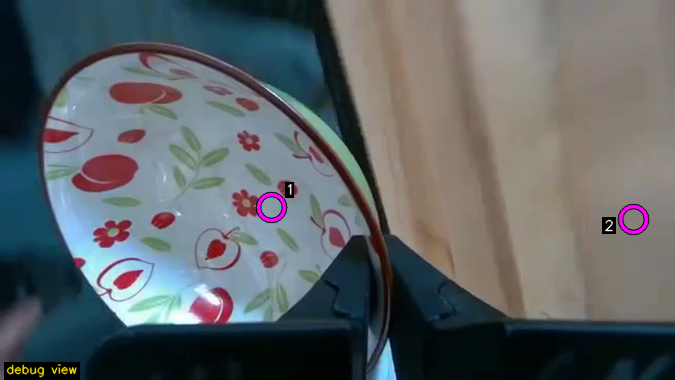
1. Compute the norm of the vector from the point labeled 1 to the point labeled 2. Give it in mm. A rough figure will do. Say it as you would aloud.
one hundred eighty-eight millimetres
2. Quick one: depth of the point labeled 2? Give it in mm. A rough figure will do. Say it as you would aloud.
one hundred eighty millimetres
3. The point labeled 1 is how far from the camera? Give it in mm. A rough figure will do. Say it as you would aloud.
one hundred thirty-one millimetres
